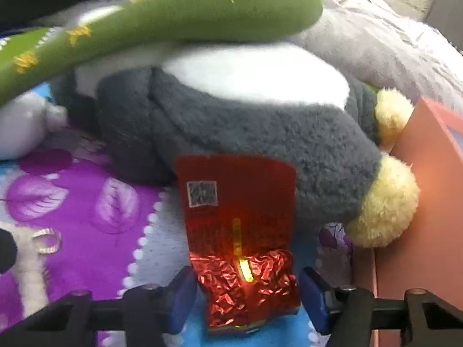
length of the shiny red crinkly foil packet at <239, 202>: 8.1cm
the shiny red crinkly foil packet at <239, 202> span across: 4.8cm
